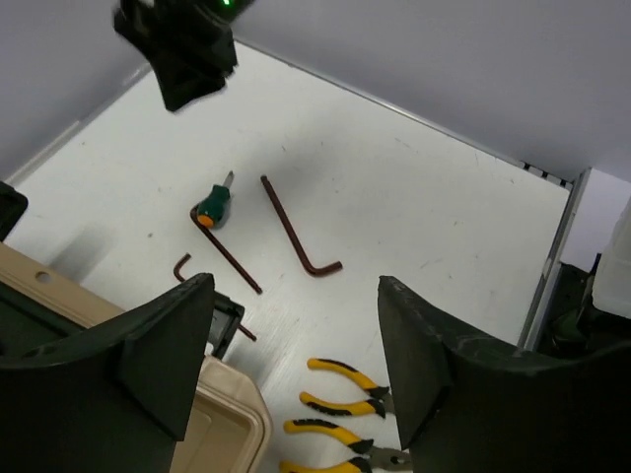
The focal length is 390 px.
the point at [382, 449] depth from viewpoint = 16 in
closest to lens, the point at [287, 246] or the point at [232, 312] = the point at [232, 312]
the point at [172, 108] camera range = 14 in
